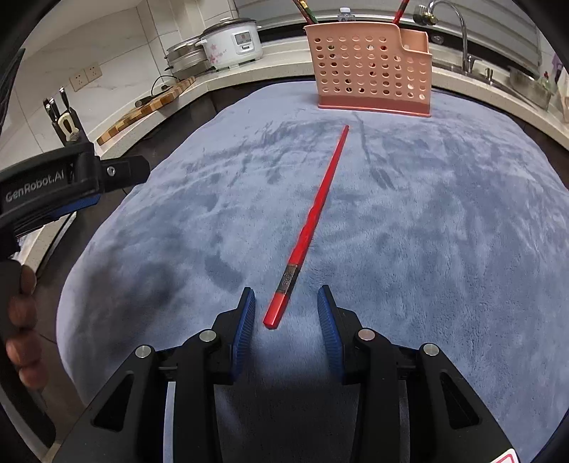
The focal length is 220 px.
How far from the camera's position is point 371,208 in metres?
0.152

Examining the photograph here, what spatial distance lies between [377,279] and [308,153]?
0.147 metres

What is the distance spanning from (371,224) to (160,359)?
145 millimetres

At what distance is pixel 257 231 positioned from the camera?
0.525 ft

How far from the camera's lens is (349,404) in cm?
8.2

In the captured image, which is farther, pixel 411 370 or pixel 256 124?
pixel 256 124

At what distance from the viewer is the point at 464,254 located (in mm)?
111

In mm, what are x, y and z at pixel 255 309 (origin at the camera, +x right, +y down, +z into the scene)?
(-17, 40, 124)

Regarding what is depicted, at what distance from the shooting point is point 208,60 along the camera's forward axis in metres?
0.716

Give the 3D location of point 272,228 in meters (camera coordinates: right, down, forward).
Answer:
(-0.009, -0.008, 0.159)

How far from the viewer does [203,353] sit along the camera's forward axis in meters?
0.067

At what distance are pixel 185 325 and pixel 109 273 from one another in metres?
0.122

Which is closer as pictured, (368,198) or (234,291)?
(234,291)

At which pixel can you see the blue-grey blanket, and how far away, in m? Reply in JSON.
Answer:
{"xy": [445, 249], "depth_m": 0.118}

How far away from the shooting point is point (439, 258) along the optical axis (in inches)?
4.57

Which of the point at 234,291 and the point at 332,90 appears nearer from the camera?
the point at 234,291

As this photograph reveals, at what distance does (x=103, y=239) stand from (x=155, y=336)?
16.6 centimetres

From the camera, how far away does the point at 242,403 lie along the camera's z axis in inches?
3.57
